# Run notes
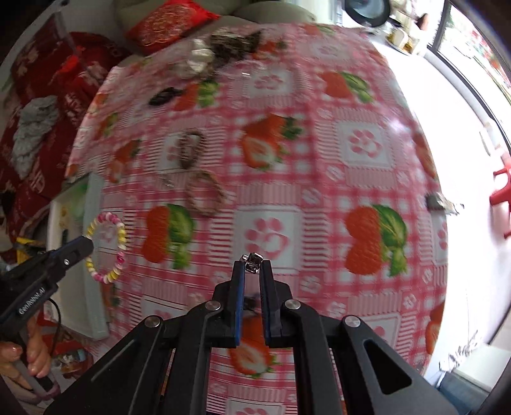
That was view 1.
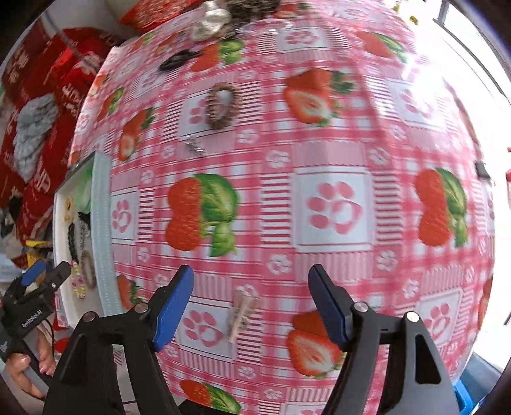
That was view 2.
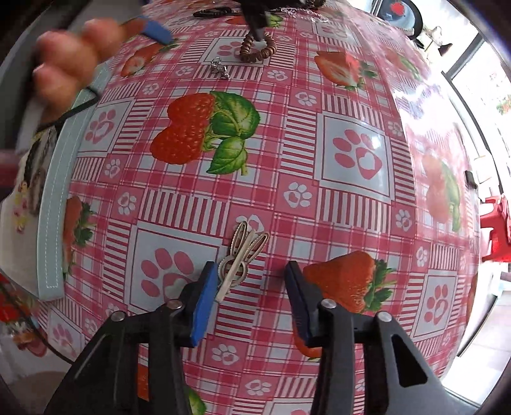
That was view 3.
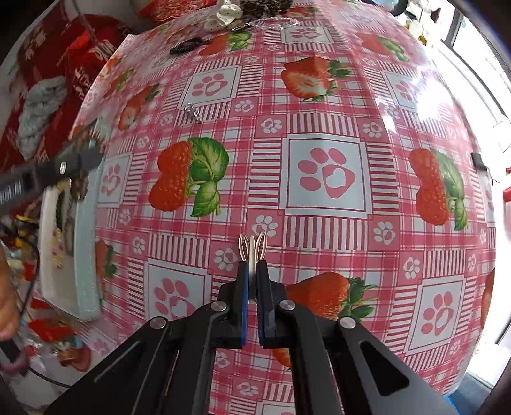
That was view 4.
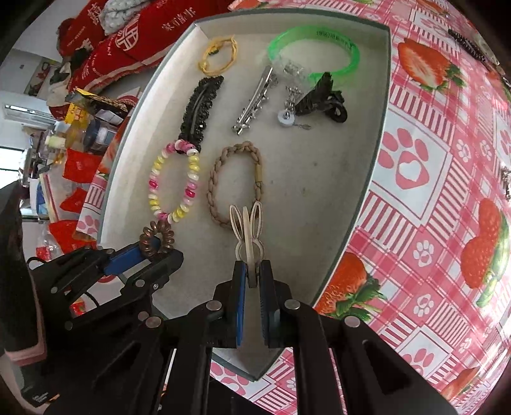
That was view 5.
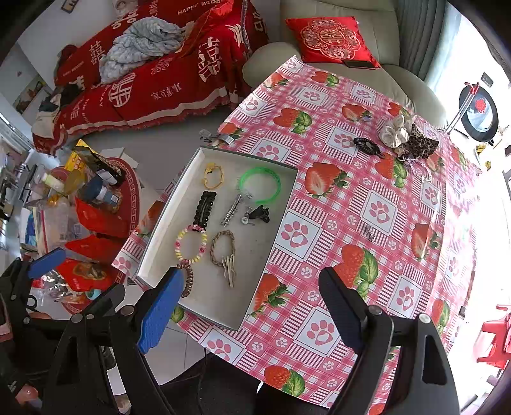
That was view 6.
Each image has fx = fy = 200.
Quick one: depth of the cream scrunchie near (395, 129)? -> 13.6 inches.
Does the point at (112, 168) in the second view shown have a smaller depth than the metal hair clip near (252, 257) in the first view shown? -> No.
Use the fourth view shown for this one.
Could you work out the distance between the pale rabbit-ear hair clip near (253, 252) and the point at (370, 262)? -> 3.6 inches.
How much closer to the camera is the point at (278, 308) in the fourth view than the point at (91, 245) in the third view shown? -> 2.1 inches.
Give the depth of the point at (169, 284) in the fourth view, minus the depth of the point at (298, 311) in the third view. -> 3.3 inches.
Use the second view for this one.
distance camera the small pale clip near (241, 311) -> 6.7 inches.
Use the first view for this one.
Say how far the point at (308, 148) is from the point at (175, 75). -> 13.5 inches.
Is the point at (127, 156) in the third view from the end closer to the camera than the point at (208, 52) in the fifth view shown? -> No.
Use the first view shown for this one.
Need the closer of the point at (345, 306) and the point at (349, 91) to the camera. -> The point at (345, 306).
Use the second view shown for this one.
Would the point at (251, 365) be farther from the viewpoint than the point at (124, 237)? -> No.
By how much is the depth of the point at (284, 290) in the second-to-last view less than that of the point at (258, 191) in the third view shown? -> 1.7 inches.
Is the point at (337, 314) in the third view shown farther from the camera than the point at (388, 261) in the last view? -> No.
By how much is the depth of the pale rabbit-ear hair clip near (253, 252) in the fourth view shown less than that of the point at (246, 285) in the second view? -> 1.0 inches.
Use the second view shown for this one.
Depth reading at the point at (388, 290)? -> 5.3 inches.
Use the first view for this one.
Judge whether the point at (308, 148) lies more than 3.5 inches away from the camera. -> Yes.
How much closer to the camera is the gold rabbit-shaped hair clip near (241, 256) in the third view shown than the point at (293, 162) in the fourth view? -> 1.2 inches.
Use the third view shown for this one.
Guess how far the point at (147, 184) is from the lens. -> 5.4 inches.
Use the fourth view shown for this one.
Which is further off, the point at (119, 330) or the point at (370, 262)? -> The point at (119, 330).
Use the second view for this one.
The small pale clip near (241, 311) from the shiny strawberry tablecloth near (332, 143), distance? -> 7.0 inches.
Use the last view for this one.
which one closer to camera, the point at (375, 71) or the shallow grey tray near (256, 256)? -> The shallow grey tray near (256, 256).
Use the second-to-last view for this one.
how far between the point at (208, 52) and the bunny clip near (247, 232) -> 7.8 inches.
